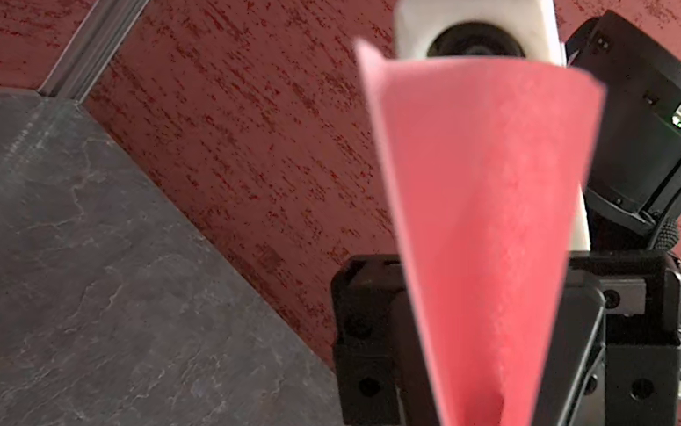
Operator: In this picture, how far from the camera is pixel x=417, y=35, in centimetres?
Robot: It's about 13.1 cm away.
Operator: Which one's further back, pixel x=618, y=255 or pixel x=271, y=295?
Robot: Pixel x=271, y=295.
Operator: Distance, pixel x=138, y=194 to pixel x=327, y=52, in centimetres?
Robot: Roughly 29.2 cm.
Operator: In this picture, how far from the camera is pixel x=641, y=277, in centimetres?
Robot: It's 16.0 cm away.
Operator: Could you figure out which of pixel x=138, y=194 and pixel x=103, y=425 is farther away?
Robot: Pixel x=138, y=194 is the more distant one.
